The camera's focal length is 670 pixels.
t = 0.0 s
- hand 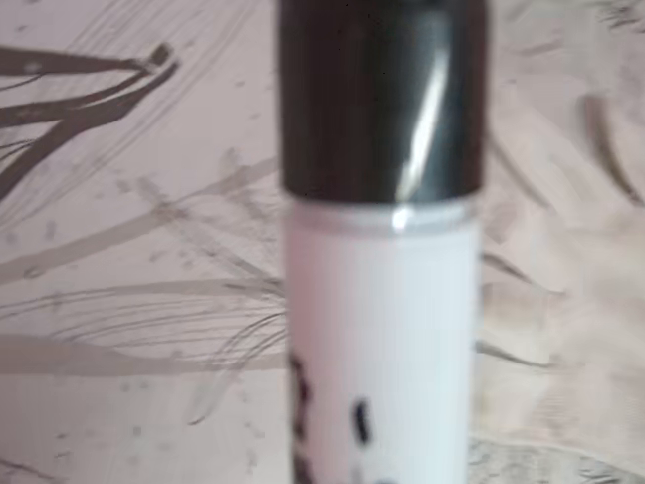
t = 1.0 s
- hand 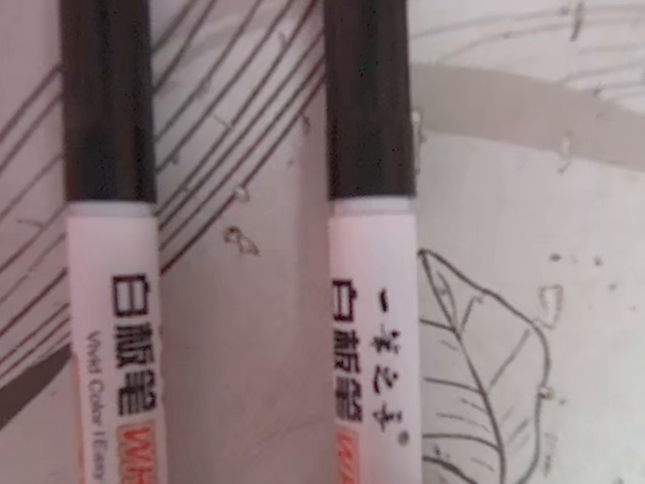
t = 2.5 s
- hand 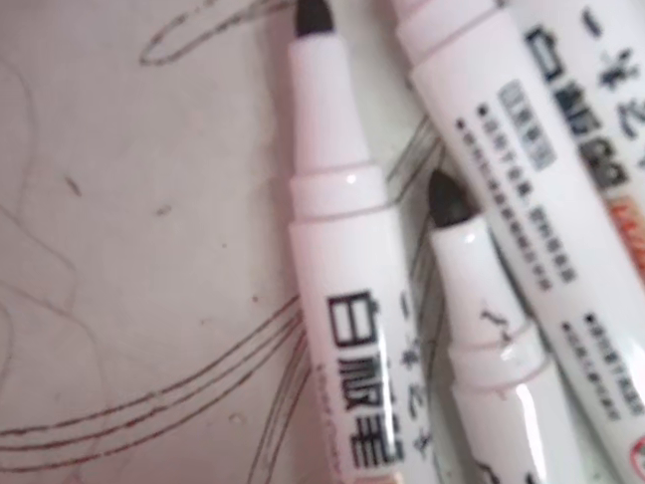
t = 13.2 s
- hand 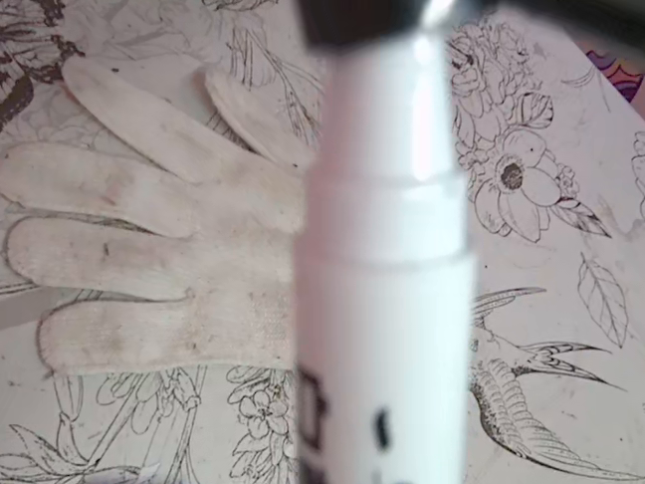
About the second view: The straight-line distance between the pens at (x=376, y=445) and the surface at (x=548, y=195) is 4.6 centimeters.
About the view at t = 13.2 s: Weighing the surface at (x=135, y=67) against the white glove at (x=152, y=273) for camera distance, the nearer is the white glove at (x=152, y=273).
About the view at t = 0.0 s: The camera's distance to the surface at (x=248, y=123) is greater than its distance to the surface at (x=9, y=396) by 5.1 centimeters.
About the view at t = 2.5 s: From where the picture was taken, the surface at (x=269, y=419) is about 9.2 centimeters away.
